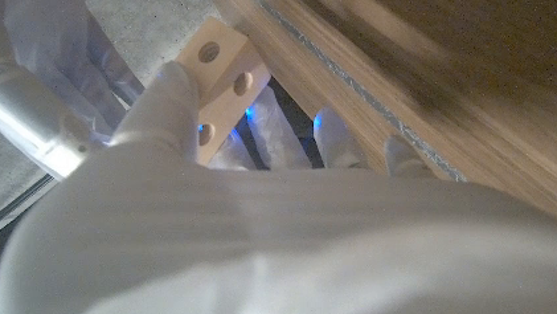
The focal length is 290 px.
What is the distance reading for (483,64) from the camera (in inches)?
5.10

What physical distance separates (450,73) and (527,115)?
41 mm

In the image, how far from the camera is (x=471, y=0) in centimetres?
11.6

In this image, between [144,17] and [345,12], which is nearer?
[345,12]

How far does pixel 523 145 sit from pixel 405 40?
79 millimetres

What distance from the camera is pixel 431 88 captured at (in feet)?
0.57

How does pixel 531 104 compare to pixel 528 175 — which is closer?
pixel 531 104

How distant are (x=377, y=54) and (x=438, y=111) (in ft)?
0.18

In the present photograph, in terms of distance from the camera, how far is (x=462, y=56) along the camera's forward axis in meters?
0.14

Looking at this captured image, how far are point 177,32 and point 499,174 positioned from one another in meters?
0.76

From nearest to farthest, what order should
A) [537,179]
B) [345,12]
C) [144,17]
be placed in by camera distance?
[537,179] → [345,12] → [144,17]

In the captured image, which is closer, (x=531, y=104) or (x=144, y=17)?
(x=531, y=104)

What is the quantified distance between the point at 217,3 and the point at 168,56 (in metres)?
0.19

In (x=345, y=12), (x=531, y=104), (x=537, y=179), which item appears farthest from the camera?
(x=345, y=12)

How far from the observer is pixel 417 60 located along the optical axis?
0.17 meters

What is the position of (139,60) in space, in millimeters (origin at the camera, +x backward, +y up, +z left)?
(-752, 219, 342)

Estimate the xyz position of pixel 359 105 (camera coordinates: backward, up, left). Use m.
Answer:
(-0.298, 0.048, -0.083)

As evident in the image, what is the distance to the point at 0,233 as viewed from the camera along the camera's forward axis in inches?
31.52

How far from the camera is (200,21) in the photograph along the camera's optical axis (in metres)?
0.77

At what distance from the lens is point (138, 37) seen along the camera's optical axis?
2.362 ft

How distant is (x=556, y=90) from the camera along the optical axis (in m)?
0.11

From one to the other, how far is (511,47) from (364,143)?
254mm

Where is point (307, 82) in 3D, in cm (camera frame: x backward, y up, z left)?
(-42.5, 9.8, -4.3)
